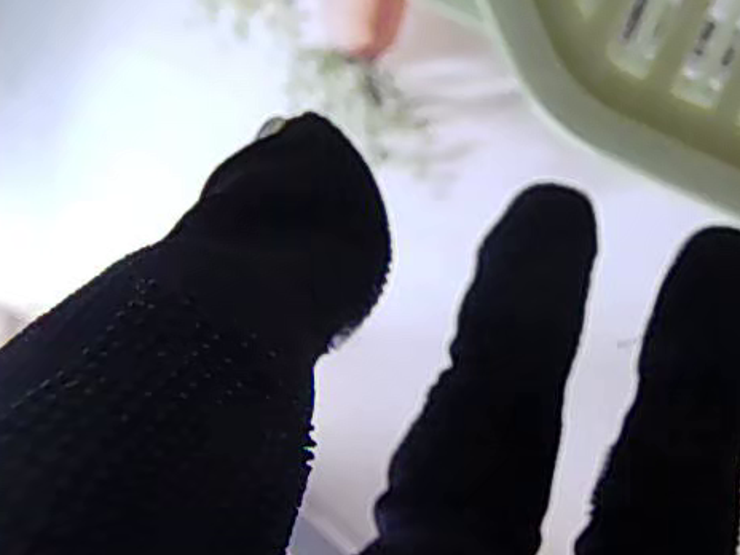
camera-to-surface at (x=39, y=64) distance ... 108.6 centimetres
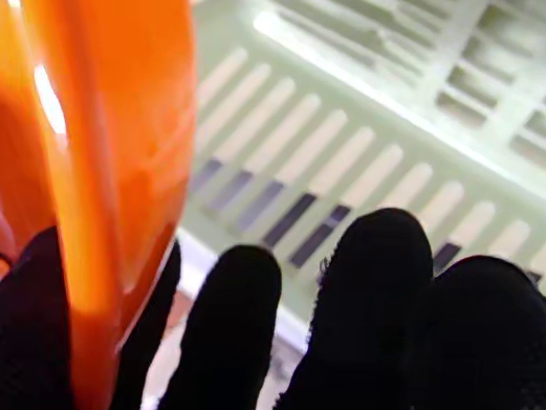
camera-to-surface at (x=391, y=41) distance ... 36.4 centimetres
